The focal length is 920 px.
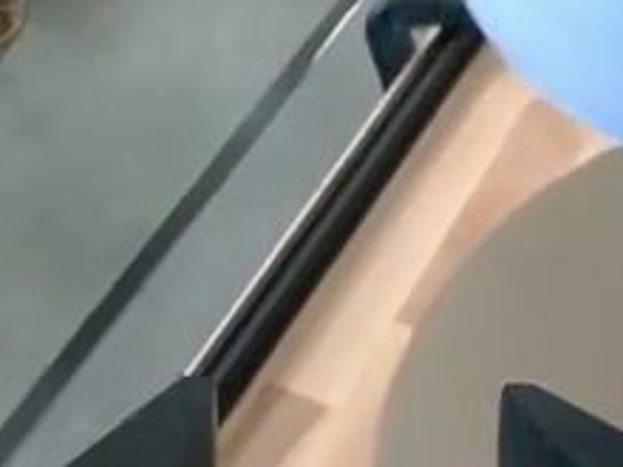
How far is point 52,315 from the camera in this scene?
1946mm

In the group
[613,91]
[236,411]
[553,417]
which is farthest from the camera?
[236,411]

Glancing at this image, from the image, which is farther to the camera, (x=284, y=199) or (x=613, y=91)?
(x=284, y=199)

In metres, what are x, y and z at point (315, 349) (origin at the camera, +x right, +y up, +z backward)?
(0.002, -0.059, -0.462)

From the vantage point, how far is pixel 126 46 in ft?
8.554

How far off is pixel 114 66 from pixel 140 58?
0.264ft

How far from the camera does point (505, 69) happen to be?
21.66 inches

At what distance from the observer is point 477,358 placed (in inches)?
16.62

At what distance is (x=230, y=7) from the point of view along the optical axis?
252.6 centimetres

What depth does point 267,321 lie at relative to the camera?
47.2 cm

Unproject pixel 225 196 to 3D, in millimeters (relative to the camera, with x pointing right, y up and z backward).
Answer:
(-190, 79, -1997)

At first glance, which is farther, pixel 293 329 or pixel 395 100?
pixel 395 100

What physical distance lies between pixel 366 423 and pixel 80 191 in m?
1.902

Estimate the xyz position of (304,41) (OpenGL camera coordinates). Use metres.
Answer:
(-0.020, 0.474, -2.280)

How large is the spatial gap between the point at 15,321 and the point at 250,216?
57.4 cm

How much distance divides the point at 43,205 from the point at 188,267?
1.829 ft

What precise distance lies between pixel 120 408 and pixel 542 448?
1.677 m

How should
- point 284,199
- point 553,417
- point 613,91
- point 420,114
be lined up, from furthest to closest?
point 284,199, point 420,114, point 613,91, point 553,417

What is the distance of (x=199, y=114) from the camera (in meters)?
2.239

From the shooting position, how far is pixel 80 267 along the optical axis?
202.4 cm

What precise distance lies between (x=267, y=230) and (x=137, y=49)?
96.1 centimetres

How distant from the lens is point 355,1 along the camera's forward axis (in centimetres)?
230.4

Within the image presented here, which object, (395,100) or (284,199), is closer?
(395,100)
